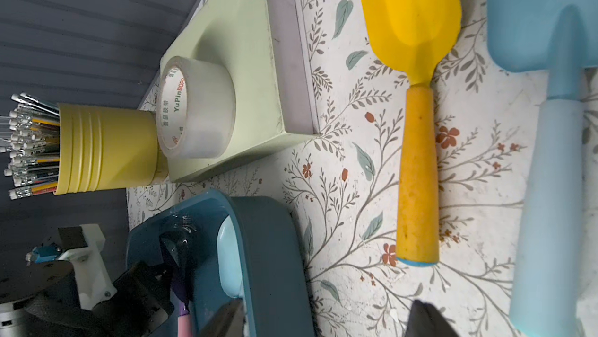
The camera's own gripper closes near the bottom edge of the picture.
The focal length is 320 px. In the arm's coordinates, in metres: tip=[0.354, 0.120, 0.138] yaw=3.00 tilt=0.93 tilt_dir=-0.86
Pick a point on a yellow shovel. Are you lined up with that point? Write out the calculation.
Yellow shovel: at (416, 81)
Spot straight below the gripper: (332, 320)
Error right in the image ≈ -0.036 m, ignoring height (the point only appears right of the landing spot because of the viewpoint)
Error up in the image ≈ 0.096 m
Image right, in the arm's axes = (cos(yaw), sin(yaw)) = (cos(3.00), sin(3.00)) = (-0.990, 0.141)
Image up, in the arm's axes = (-sin(yaw), cos(yaw)) = (-0.141, -0.990)
Move = error right · image right + error up · image up = -0.036 · (-0.990, 0.141) + 0.096 · (-0.141, -0.990) = (0.022, -0.100) m
New position = tip + move = (0.354, 0.120) + (0.022, -0.100) = (0.376, 0.020) m
Length of the move = √(0.022² + (-0.100)²) = 0.102 m
Lined up (within 0.02 m)? 0.102 ≥ 0.02, so no
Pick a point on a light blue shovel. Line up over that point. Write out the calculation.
Light blue shovel: at (568, 57)
Spot straight below the gripper: (332, 320)
Error right in the image ≈ 0.044 m
Error up in the image ≈ 0.092 m
Image right, in the arm's axes = (cos(yaw), sin(yaw)) = (cos(3.00), sin(3.00)) = (-0.990, 0.141)
Image up, in the arm's axes = (-sin(yaw), cos(yaw)) = (-0.141, -0.990)
Move = error right · image right + error up · image up = 0.044 · (-0.990, 0.141) + 0.092 · (-0.141, -0.990) = (-0.057, -0.085) m
New position = tip + move = (0.354, 0.120) + (-0.057, -0.085) = (0.297, 0.035) m
Length of the move = √((-0.057)² + (-0.085)²) = 0.102 m
Lined up already (within 0.02 m)? 0.102 ≥ 0.02, so no
